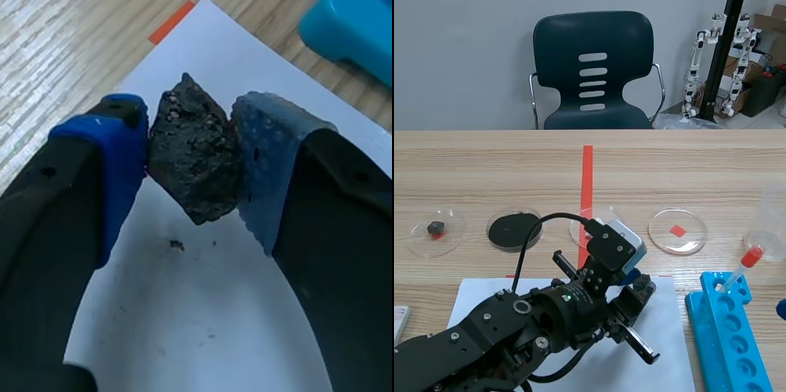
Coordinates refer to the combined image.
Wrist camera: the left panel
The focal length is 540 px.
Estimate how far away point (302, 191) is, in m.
0.107
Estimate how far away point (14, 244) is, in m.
0.080
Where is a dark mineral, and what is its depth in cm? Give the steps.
Pixel: (197, 148)
Opposite edges: (158, 112), (237, 196)
Span in pixels = sqrt((237 - 158)**2 + (196 - 112)**2) = 115 px
Physical span ~ 2.9 cm
Distance = focal length * physical span / span in pixels = 540 * 2.9 / 115 = 13.6 cm
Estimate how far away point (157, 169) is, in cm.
13.1
